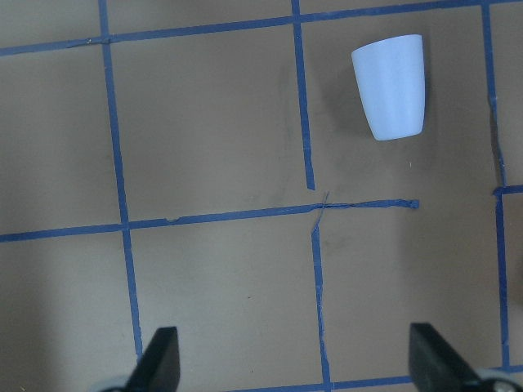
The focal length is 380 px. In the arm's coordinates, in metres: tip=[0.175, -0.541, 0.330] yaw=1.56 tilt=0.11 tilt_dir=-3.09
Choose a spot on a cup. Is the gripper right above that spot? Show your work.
Cup: at (389, 69)
Spot straight below the gripper: (276, 243)
Gap right in the picture ≈ 0.124 m
Gap up in the picture ≈ 0.195 m
Picture right, in the arm's axes = (cos(yaw), sin(yaw)) = (cos(1.56), sin(1.56)) = (0.011, 1.000)
Picture up, in the arm's axes = (-sin(yaw), cos(yaw)) = (-1.000, 0.011)
Move = gap right × picture right + gap up × picture up = 0.124 × (0.011, 1.000) + 0.195 × (-1.000, 0.011) = (-0.194, 0.126) m
Target = tip + move = (0.175, -0.541) + (-0.194, 0.126) = (-0.019, -0.415) m
Distance to move = √((-0.194)² + 0.126²) = 0.231 m
Lined up (within 0.02 m)? 0.231 ≥ 0.02, so no
